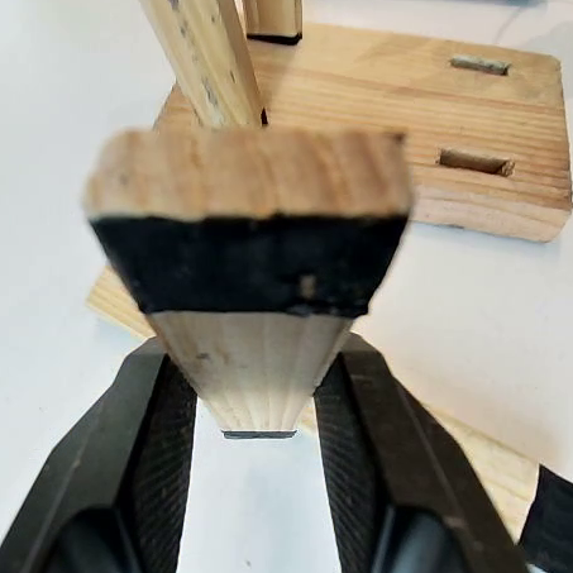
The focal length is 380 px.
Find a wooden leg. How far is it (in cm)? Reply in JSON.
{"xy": [194, 19], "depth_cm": 16.3}
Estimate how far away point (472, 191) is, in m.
0.201
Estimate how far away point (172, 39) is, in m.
0.172
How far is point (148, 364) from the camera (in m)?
0.073
